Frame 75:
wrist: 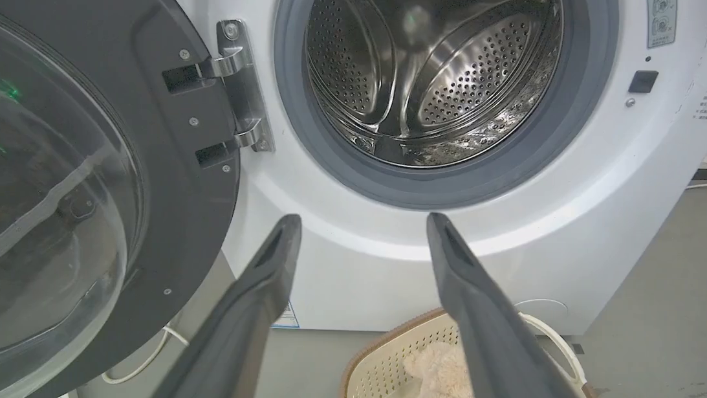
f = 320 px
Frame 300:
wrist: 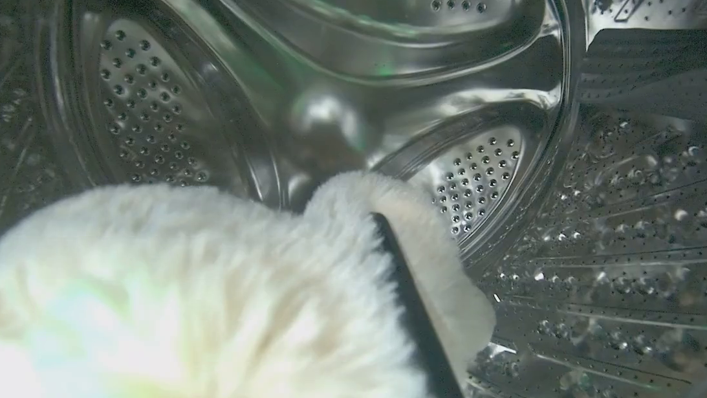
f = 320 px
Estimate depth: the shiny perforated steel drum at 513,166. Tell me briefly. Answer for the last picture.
Close to 0.370 meters.
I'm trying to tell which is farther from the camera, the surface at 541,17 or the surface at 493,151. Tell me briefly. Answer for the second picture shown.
That's the surface at 493,151.
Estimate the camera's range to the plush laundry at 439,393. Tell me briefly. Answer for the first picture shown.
Maybe 0.348 meters.
